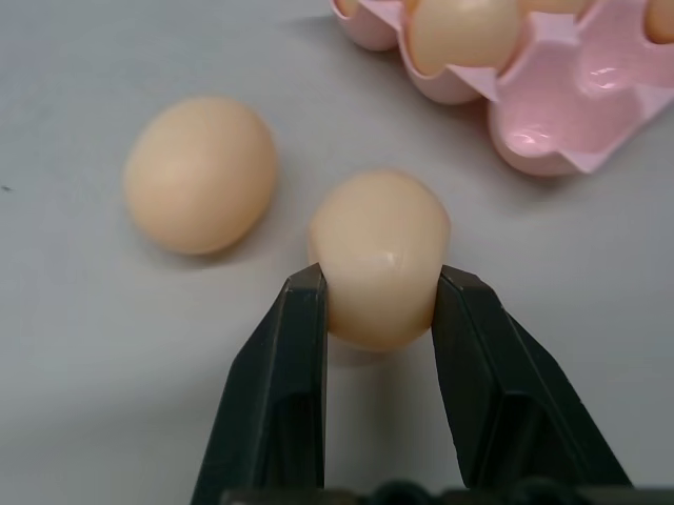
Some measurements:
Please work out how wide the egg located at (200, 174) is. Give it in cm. 3.6
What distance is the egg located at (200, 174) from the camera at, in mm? 100
